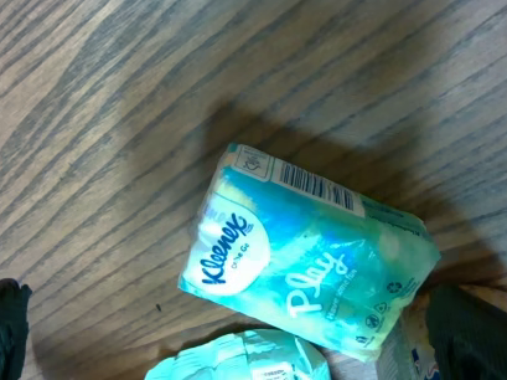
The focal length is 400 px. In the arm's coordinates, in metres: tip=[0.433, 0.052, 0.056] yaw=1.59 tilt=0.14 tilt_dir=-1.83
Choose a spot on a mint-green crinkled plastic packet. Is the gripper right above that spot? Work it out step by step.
Mint-green crinkled plastic packet: pixel (310, 257)
Going straight down, the gripper lands at: (251, 224)
Error right in the picture ≈ 0.019 m
Error up in the picture ≈ -0.010 m
Picture right, in the arm's axes = (cos(yaw), sin(yaw)) = (cos(1.59), sin(1.59)) = (-0.019, 1.000)
Picture up, in the arm's axes = (-sin(yaw), cos(yaw)) = (-1.000, -0.019)
Move = error right · picture right + error up · picture up = 0.019 · (-0.019, 1.000) + (-0.010) · (-1.000, -0.019) = (0.010, 0.019) m
Target = tip + move = (0.433, 0.052) + (0.010, 0.019) = (0.443, 0.071) m
Length of the move = √(0.010² + 0.019²) = 0.021 m
Lined up (within 0.02 m)? 0.021 ≥ 0.02, so no
